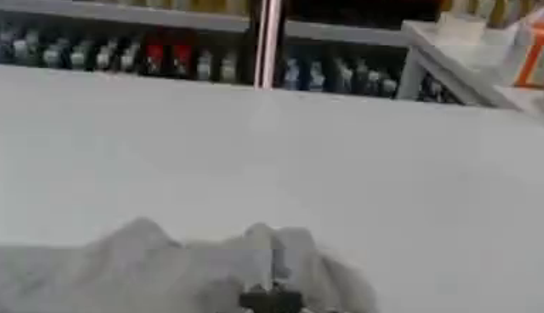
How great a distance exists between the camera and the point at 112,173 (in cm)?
39.5

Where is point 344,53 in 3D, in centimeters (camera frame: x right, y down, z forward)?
(23.2, -32.7, 154.9)

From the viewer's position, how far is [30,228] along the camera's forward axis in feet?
1.045

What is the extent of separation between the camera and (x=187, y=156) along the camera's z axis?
437 millimetres

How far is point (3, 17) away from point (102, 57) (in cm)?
41.3

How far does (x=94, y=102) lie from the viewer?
520mm

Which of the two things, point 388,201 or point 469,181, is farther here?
point 469,181

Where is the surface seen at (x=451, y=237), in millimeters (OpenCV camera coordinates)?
(143, 65, 375)

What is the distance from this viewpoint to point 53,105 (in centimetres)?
50.4

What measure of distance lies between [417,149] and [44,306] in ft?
1.310

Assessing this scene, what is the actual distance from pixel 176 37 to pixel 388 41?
634 millimetres

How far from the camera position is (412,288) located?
1.030ft

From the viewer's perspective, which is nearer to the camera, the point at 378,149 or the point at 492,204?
the point at 492,204

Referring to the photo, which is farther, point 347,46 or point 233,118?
point 347,46

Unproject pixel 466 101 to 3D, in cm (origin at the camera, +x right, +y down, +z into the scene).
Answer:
(36.7, -10.2, 90.6)

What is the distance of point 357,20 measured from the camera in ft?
4.432

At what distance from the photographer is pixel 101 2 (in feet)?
4.180

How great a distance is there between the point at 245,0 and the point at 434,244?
107.0 centimetres

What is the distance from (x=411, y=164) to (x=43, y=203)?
1.121ft

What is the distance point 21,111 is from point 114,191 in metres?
0.187

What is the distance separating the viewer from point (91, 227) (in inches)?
12.96

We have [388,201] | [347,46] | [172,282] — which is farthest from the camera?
[347,46]

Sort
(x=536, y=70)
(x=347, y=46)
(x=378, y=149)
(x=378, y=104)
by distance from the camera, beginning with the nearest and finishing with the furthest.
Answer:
1. (x=378, y=149)
2. (x=378, y=104)
3. (x=536, y=70)
4. (x=347, y=46)
